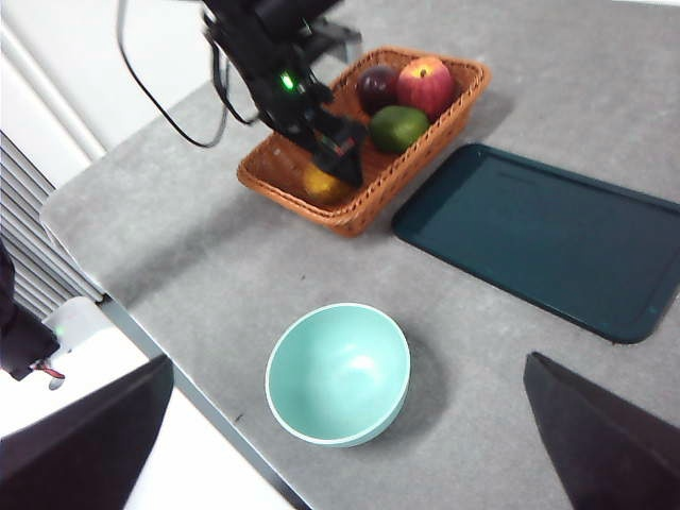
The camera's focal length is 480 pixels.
depth reading for the spot at (61, 259) (cm) ... 148.6
distance camera to the spot at (510, 109) (cm) ... 60.9
depth order the spot at (302, 231) vs the spot at (286, 98) - farther ... spot at (302, 231)
3D distance between the spot at (61, 259) and the spot at (286, 98) (cm) ... 134.1
distance camera to the spot at (575, 182) (cm) ... 50.6
more remote of the spot at (495, 291) and the spot at (53, 256) ... spot at (53, 256)
